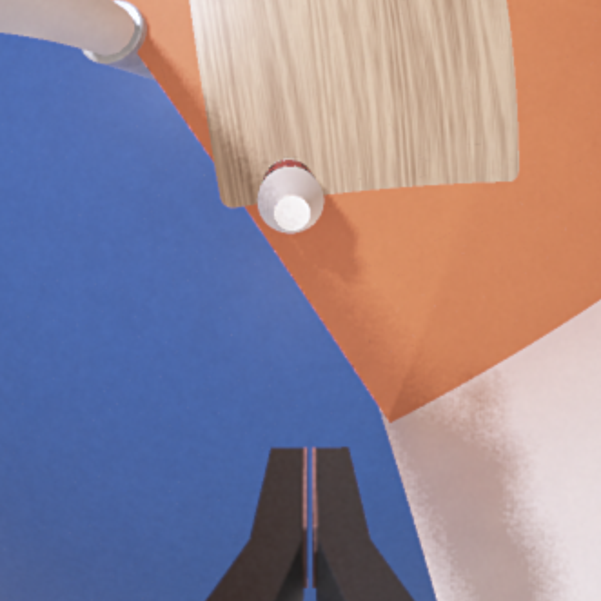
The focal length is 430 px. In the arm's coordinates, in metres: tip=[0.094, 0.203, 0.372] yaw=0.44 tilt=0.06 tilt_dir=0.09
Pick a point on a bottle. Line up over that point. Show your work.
Bottle: at (289, 206)
Where the gripper would land: (288, 215)
Error right in the picture ≈ 0.002 m
Error up in the picture ≈ 0.008 m
Picture right, in the arm's axes = (cos(yaw), sin(yaw)) = (cos(0.44), sin(0.44)) = (0.905, 0.426)
Picture up, in the arm's axes = (-sin(yaw), cos(yaw)) = (-0.426, 0.905)
Move = error right * picture right + error up * picture up = 0.002 * (0.905, 0.426) + 0.008 * (-0.426, 0.905) = (-0.002, 0.008) m
Target = tip + move = (0.094, 0.203) + (-0.002, 0.008) = (0.092, 0.211) m
Distance to move = sqrt((-0.002)^2 + 0.008^2) = 0.008 m
Lined up before the move (within 0.02 m)? 0.008 < 0.02, so yes
